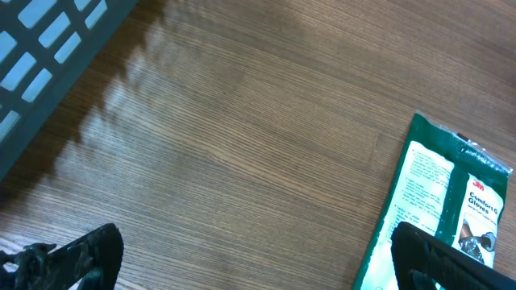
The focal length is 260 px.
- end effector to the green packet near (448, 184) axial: 16 centimeters.
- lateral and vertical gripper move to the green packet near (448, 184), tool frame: 20 centimeters right and 9 centimeters down.
